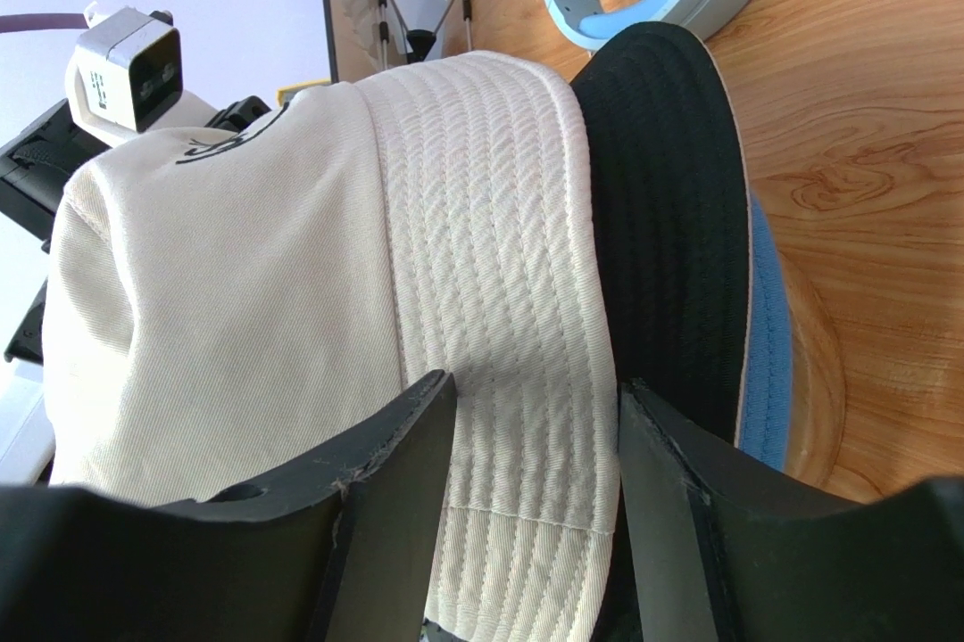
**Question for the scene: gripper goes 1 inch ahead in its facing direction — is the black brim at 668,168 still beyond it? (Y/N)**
Y

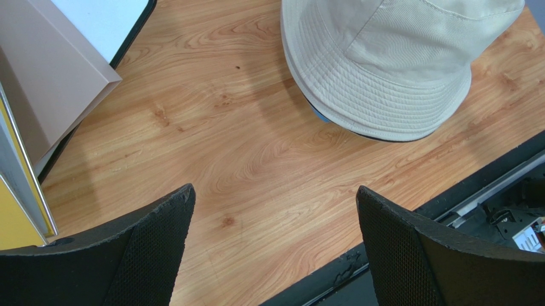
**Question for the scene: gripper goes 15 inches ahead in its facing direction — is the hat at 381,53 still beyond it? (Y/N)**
N

